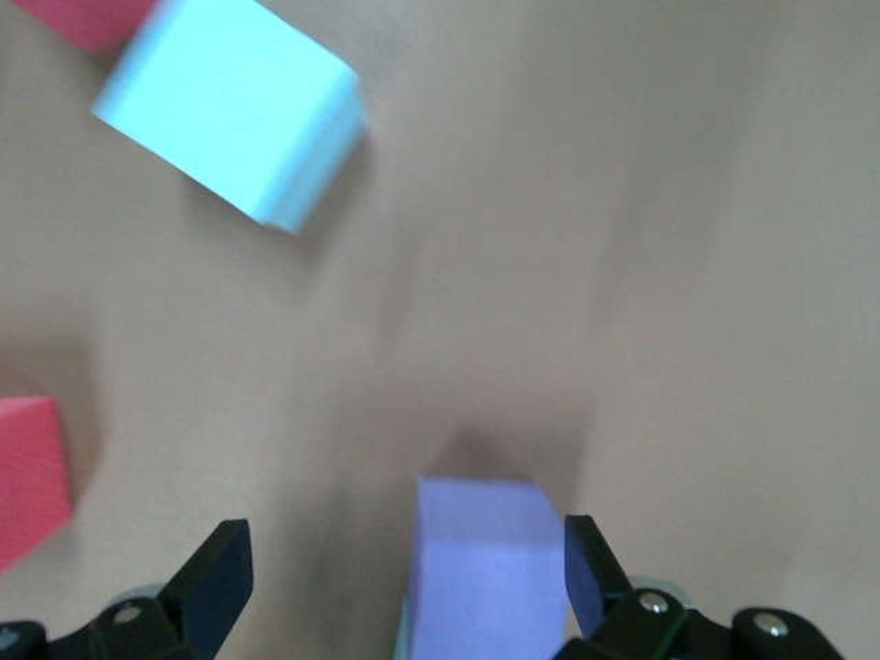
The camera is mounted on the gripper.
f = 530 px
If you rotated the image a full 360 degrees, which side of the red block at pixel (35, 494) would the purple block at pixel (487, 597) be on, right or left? Right.
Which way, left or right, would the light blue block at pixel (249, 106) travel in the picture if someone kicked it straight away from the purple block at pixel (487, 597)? Left.
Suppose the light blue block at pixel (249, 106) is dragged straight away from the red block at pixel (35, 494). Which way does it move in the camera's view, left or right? Right.
